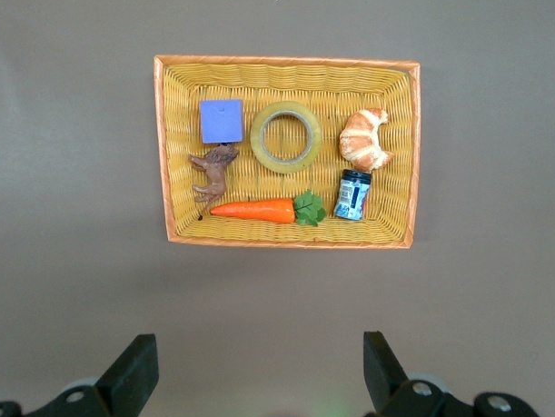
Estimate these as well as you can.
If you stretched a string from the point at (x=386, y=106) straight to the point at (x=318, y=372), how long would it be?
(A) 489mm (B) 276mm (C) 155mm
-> A
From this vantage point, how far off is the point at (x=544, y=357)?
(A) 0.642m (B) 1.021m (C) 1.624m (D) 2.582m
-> A
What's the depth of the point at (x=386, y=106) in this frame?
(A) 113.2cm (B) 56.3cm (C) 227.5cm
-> B
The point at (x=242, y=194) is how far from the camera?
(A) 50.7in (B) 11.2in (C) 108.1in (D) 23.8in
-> D
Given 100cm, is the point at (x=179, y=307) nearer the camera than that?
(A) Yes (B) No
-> A
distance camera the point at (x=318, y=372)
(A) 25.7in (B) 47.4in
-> A
